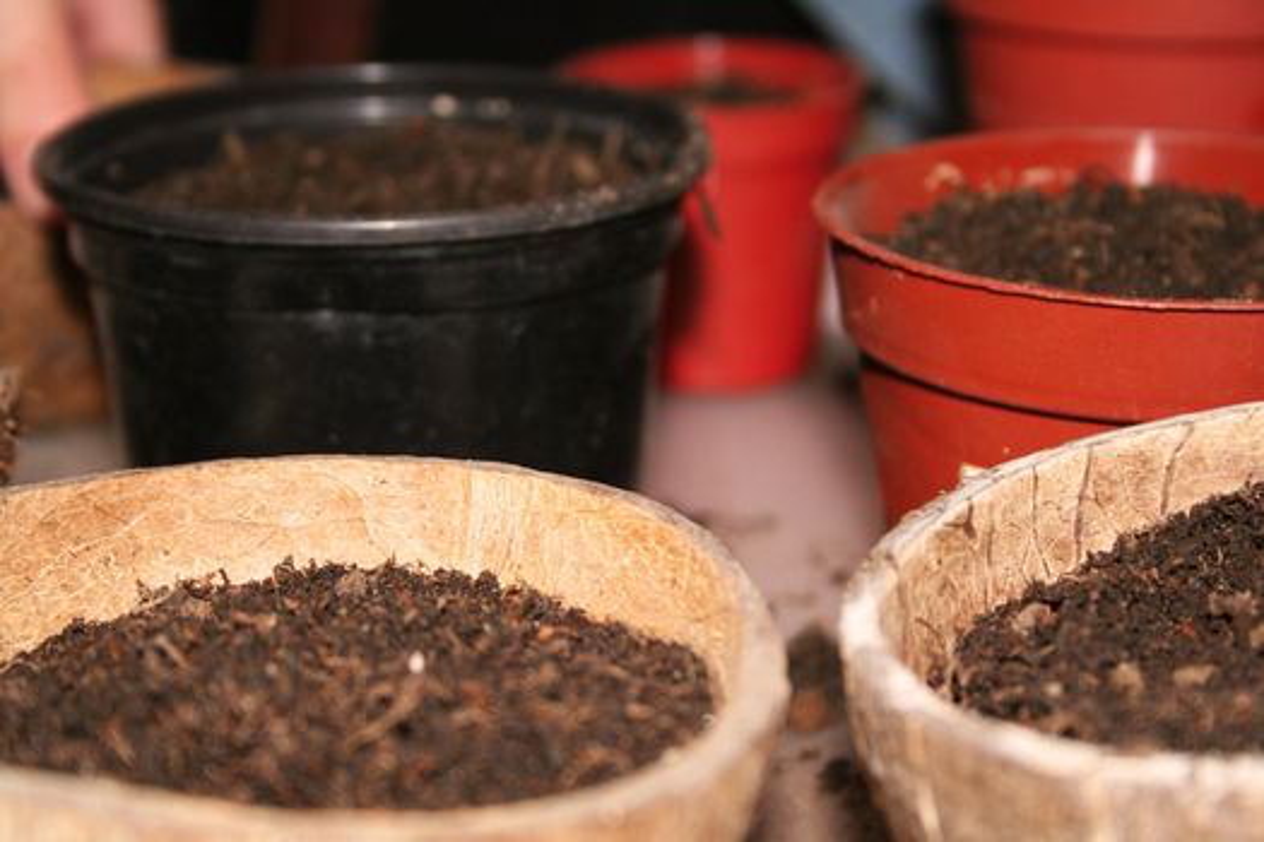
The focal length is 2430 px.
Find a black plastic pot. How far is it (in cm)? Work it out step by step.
Pixel: (376, 282)
Edge pixels: (78, 258), (656, 297)
Size in pixels = √((656 − 78)² + (297 − 258)²) = 579 px
Physical size ≈ 11.3 cm
Distance = focal length × physical size ÷ size in pixels = 2430 × 11.3 ÷ 579 = 47.4 cm
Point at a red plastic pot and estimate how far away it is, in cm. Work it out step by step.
Pixel: (747, 203)
Edge pixels: (745, 39), (747, 388)
Size in pixels = √((747 − 745)² + (388 − 39)²) = 349 px
Physical size ≈ 9.1 cm
Distance = focal length × physical size ÷ size in pixels = 2430 × 9.1 ÷ 349 = 63.4 cm
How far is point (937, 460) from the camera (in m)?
0.475
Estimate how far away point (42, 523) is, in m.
0.410
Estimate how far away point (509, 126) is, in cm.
56.8
